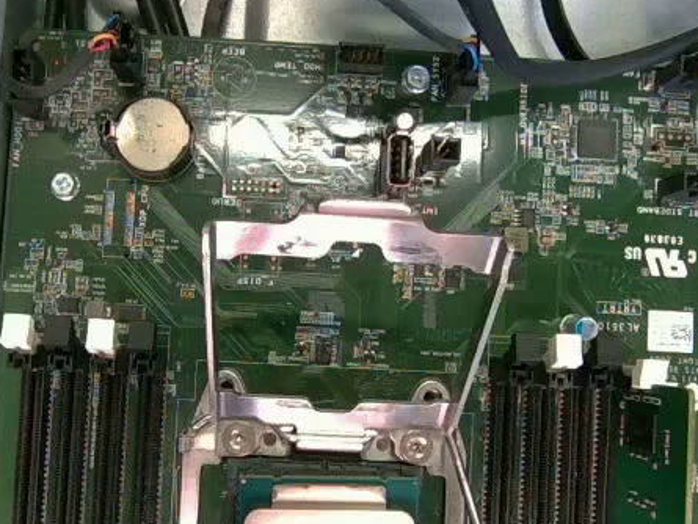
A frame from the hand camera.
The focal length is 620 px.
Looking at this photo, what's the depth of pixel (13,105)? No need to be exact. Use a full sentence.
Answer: The camera sees pixel (13,105) at a depth of 0.16 meters.
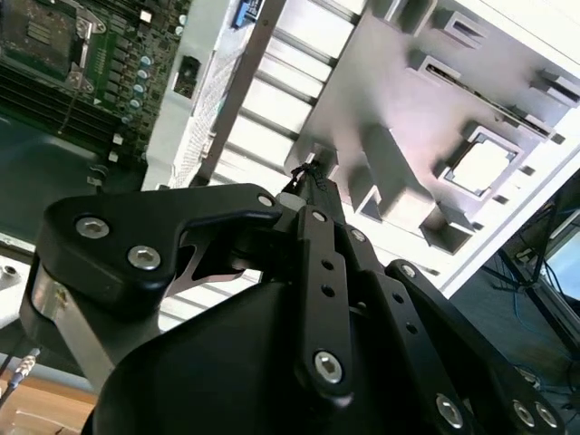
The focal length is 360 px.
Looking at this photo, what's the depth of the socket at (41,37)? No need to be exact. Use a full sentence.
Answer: The camera sees the socket at (41,37) at a depth of 0.31 meters.
